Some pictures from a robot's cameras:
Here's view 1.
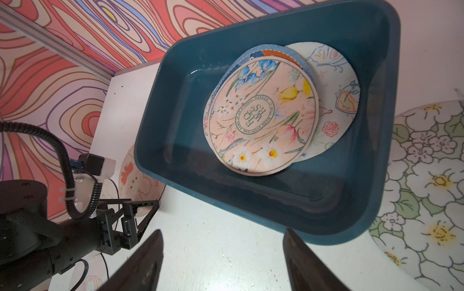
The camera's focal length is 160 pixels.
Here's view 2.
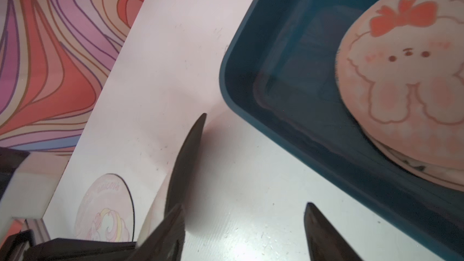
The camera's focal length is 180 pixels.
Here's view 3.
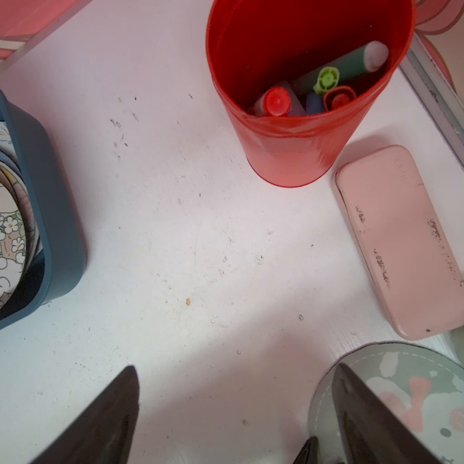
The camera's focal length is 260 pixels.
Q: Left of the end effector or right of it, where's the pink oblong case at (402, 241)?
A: right
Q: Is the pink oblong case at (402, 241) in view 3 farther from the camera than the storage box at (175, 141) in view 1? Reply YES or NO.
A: NO
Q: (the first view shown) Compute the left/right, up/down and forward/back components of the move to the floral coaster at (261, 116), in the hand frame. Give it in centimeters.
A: right 5.3; up 1.4; forward 17.8
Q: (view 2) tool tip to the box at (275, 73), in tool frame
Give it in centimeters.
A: right 3.9; up 1.5; forward 18.9
